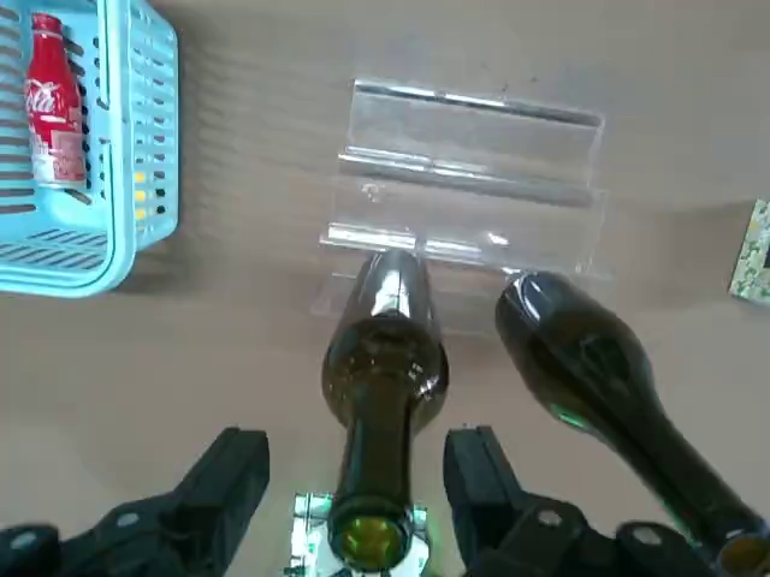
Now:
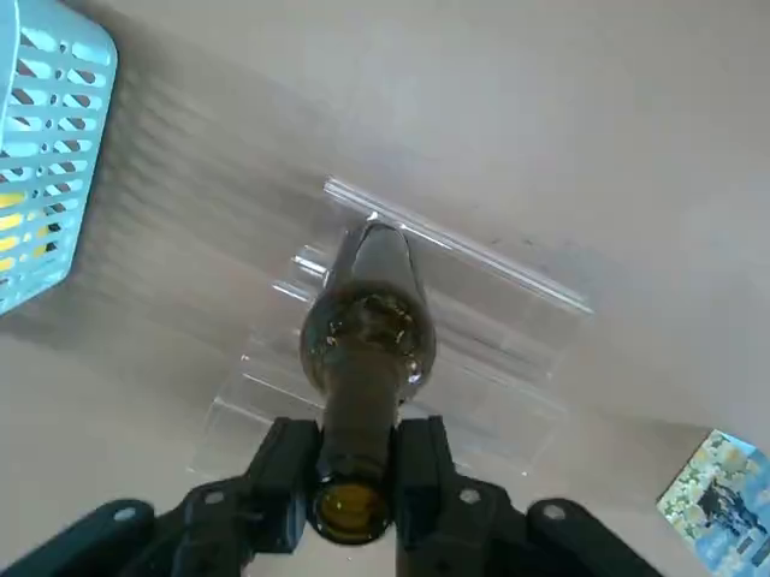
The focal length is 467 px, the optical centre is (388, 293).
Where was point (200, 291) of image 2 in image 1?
[280, 209]
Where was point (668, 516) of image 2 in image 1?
[742, 293]
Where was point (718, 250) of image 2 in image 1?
[702, 32]
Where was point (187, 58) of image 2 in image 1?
[226, 20]
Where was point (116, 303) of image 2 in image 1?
[217, 240]
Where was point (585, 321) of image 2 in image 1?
[604, 135]
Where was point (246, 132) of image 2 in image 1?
[283, 64]
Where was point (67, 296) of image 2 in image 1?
[180, 246]
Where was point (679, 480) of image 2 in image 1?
[741, 258]
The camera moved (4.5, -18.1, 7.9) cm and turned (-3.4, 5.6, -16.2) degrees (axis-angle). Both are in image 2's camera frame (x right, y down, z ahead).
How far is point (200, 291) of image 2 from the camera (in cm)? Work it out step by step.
In image 1: (280, 209)
Lens distortion: small
Corrected for the turn = (280, 209) rotated by (3.4, -5.6, 16.2) degrees = (263, 143)
Shift in y = 143 - 291 = -148 px
Pixels from centre = 143 - 293 = -150 px
Depth = (focal length · move down - pixels from centre · move ahead) / shift = (467 · (-18.1) - (-150) · 7.9) / (-148) = (-8452.7 - (-1185)) / (-148) = -7267.7 / (-148) = 49.1 cm
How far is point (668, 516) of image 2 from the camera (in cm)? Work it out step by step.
In image 1: (742, 293)
Lens distortion: small
Corrected for the turn = (742, 293) rotated by (3.4, -5.6, 16.2) degrees = (665, 353)
Shift in y = 353 - 516 = -163 px
Pixels from centre = 353 - 293 = 60 px
Depth = (focal length · move down - pixels from centre · move ahead) / shift = (467 · (-18.1) - 60 · 7.9) / (-163) = (-8452.7 - 474) / (-163) = -8926.7 / (-163) = 54.8 cm
